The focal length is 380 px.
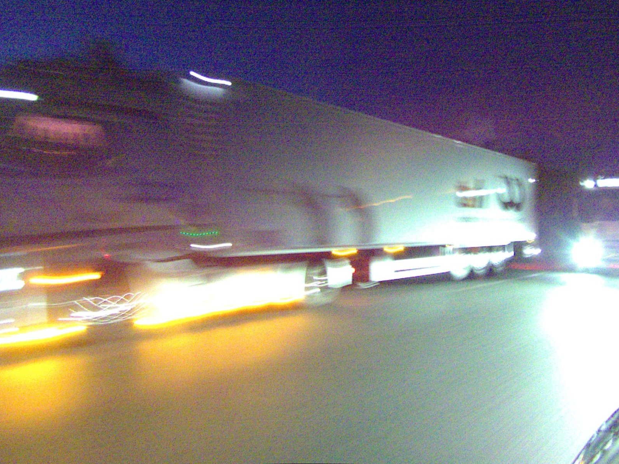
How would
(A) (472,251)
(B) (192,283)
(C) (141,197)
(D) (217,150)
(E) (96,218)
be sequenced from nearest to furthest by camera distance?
1. (E) (96,218)
2. (C) (141,197)
3. (B) (192,283)
4. (D) (217,150)
5. (A) (472,251)

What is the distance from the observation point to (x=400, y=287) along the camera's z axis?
10073 mm

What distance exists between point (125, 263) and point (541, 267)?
1496 centimetres

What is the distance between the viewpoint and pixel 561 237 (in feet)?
116

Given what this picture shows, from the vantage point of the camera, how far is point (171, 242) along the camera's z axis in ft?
18.8

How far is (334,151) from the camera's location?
7.82 m

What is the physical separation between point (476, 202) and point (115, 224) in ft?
33.0

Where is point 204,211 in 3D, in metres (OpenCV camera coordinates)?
(-1.65, -0.31, 6.08)

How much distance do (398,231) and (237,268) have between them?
4298 mm

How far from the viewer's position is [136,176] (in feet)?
17.9

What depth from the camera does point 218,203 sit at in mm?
6257

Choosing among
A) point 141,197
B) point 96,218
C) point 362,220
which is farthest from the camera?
point 362,220

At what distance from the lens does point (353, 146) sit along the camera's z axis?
8123 mm

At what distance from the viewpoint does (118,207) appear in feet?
17.1

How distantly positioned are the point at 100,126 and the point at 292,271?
151 inches

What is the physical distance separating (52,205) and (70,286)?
3.31 feet

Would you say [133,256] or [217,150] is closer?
[133,256]

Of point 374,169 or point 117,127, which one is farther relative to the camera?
point 374,169

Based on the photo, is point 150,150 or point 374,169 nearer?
point 150,150

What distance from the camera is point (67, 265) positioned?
4.91 metres

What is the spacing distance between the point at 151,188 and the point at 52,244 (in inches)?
56.2

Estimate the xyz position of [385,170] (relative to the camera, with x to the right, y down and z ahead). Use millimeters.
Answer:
(1762, -1374, 8845)

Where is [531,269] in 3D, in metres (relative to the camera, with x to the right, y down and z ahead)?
(8.44, 1.37, 14.56)
